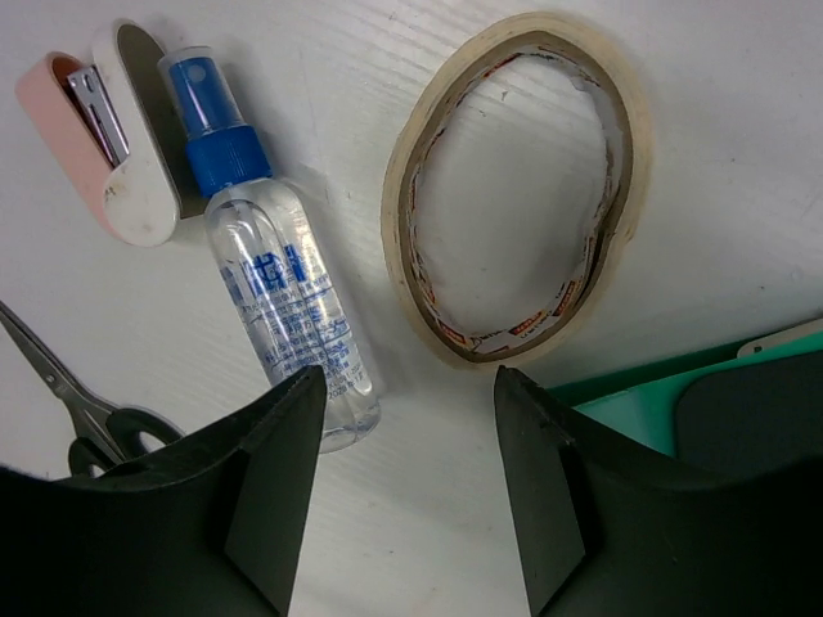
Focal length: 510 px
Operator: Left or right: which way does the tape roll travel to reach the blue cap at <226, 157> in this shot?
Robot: Left
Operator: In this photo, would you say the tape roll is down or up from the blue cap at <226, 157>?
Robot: Up
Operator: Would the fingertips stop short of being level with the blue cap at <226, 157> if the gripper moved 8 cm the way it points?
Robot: No
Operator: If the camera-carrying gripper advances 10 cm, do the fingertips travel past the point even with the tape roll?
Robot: Yes
